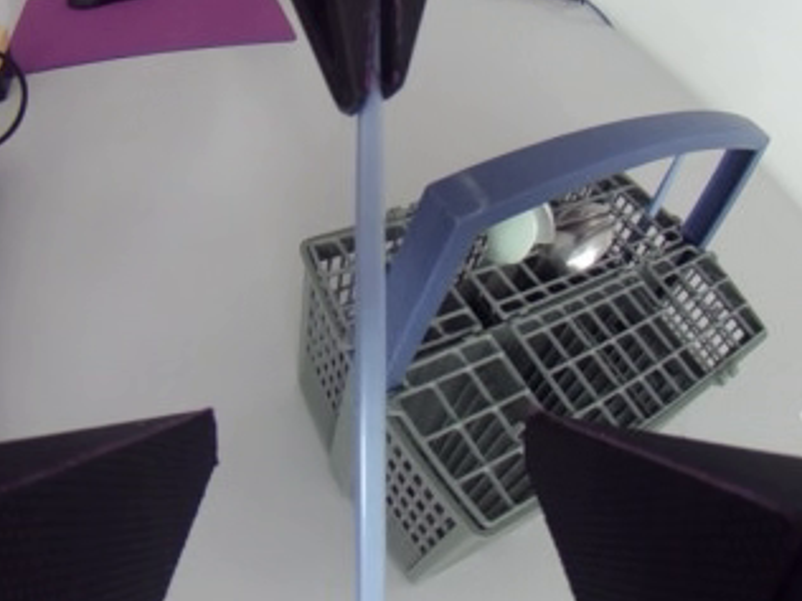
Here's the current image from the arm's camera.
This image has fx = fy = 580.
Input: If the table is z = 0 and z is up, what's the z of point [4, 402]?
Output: 0.0 centimetres
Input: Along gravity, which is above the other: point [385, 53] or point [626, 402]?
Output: point [385, 53]
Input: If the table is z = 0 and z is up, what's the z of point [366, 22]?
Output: 26.4 centimetres
